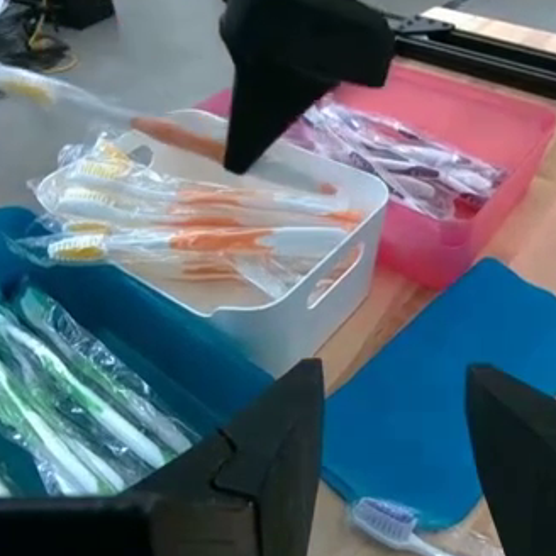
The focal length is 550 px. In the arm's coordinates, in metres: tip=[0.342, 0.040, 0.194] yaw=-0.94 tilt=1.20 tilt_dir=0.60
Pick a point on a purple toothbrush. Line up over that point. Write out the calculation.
Purple toothbrush: at (429, 546)
Spot straight below the gripper: below the image
Error right in the image ≈ 0.041 m
Error up in the image ≈ 0.047 m
Image right, in the arm's axes = (cos(yaw), sin(yaw)) = (cos(-0.94), sin(-0.94)) = (0.590, -0.808)
Image up, in the arm's axes = (-sin(yaw), cos(yaw)) = (0.808, 0.590)
Move = error right × image right + error up × image up = 0.041 × (0.590, -0.808) + 0.047 × (0.808, 0.590) = (0.062, -0.005) m
Target = tip + move = (0.342, 0.040) + (0.062, -0.005) = (0.404, 0.035) m
Length of the move = √(0.062² + (-0.005)²) = 0.062 m
Already lined up (within 0.02 m)? 0.062 ≥ 0.02, so no
